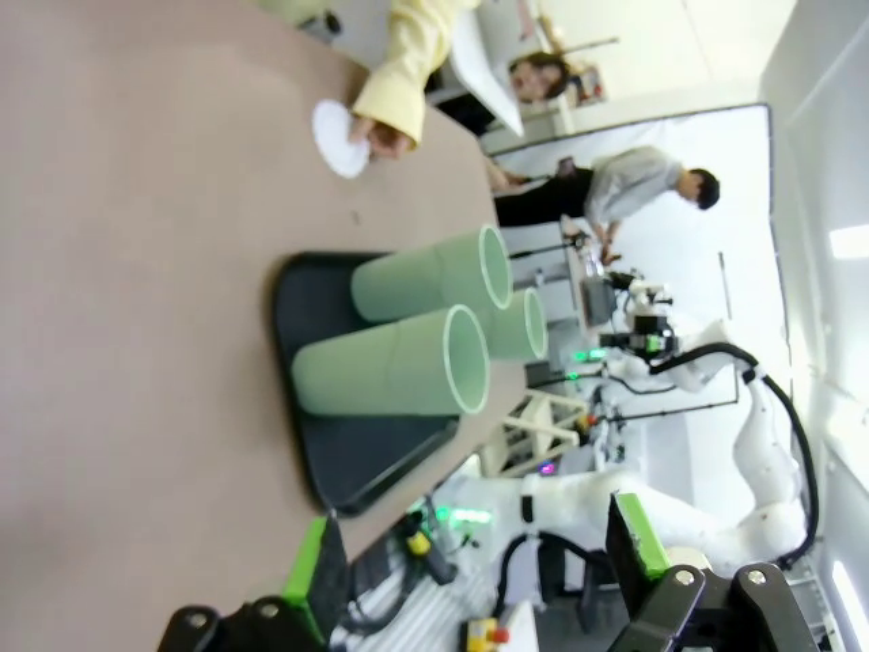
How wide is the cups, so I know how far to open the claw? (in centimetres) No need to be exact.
about 7 centimetres

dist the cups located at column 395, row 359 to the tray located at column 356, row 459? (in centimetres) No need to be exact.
about 17 centimetres

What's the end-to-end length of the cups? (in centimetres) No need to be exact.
about 17 centimetres

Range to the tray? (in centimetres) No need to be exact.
about 50 centimetres

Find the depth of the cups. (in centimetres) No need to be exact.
about 38 centimetres

